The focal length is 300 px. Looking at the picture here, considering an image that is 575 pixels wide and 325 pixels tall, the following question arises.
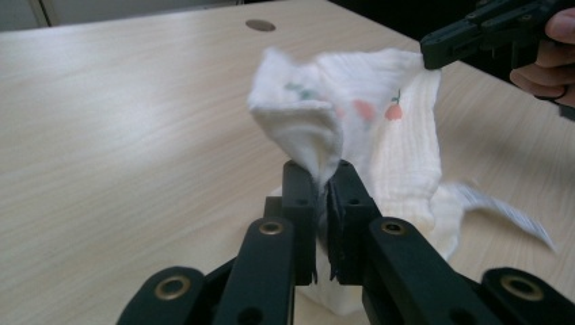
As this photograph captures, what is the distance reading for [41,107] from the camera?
0.25 meters

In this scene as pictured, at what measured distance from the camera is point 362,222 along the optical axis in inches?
2.98

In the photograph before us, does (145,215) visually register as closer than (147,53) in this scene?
Yes

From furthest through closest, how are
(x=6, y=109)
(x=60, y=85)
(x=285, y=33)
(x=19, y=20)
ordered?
1. (x=19, y=20)
2. (x=285, y=33)
3. (x=60, y=85)
4. (x=6, y=109)

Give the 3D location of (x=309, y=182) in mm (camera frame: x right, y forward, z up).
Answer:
(7, 92, -6)

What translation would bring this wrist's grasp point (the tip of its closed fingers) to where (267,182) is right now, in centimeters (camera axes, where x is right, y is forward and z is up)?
(-2.6, 12.4, -0.8)

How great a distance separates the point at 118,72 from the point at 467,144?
1.278 ft

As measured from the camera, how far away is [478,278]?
207 mm

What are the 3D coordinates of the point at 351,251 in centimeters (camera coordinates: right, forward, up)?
(1.7, 7.7, -2.3)

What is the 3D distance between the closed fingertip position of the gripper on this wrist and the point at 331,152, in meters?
0.02

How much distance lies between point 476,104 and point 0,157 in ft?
1.69

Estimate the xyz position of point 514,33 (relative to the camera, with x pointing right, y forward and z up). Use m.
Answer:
(0.166, 0.214, 0.095)

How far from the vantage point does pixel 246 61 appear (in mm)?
376

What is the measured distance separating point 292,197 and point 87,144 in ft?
0.73

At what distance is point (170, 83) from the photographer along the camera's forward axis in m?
0.31

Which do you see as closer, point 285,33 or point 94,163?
point 94,163

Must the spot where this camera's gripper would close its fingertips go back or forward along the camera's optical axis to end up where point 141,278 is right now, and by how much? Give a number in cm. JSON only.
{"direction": "forward", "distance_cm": 5.6}

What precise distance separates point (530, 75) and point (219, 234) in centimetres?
29.2

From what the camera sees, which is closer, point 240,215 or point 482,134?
point 240,215

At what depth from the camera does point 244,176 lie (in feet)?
0.78

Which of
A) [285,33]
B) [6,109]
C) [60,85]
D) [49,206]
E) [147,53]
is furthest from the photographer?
[285,33]

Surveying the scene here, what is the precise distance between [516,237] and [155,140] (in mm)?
312

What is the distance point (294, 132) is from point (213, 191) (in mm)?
142

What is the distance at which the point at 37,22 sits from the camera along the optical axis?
3.722 feet

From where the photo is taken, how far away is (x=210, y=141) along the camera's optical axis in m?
0.26

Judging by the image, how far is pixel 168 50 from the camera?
0.36 metres

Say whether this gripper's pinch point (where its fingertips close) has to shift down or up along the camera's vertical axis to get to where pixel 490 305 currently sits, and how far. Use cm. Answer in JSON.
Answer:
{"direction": "down", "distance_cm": 1.9}
